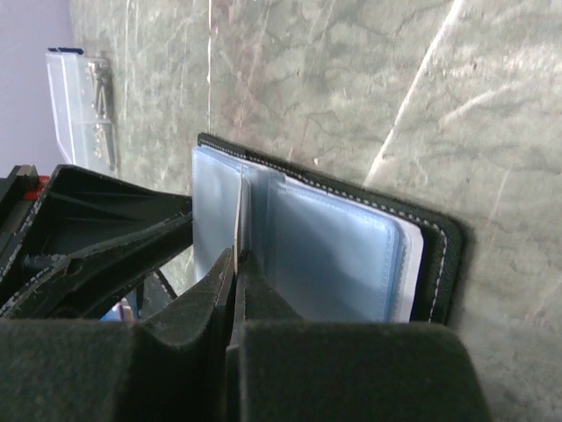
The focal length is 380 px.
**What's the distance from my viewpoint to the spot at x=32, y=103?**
59.7 cm.

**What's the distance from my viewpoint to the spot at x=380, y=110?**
11.3 cm.

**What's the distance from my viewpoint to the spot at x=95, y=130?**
40.5 cm.

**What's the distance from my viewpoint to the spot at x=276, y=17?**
14.6 cm.

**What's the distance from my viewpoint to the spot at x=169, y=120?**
25.8 cm.

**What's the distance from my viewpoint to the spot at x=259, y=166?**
16.1 cm.

